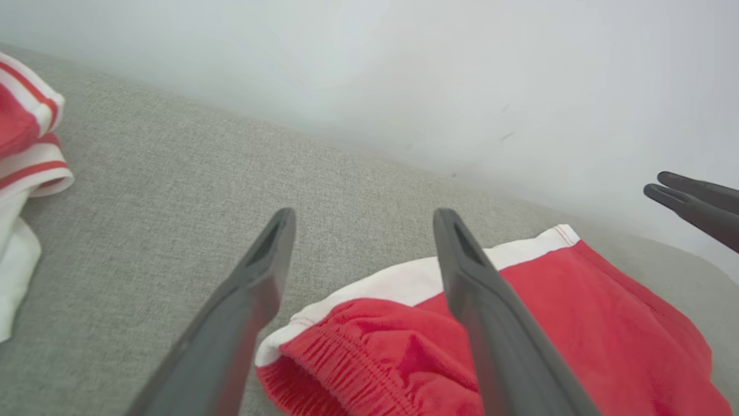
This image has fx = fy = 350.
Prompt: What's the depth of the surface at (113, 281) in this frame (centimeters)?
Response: Looks like 14.7 cm.

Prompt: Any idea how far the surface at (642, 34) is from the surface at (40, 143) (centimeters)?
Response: Around 53.6 cm.

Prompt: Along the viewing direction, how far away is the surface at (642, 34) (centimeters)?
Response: The camera is 38.4 cm from the surface at (642, 34).

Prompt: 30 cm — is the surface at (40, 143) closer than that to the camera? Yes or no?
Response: yes

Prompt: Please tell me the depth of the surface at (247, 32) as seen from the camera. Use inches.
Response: The surface at (247, 32) sits about 13.7 in away.

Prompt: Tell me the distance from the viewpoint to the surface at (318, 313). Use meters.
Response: Somewhere near 0.160 m.

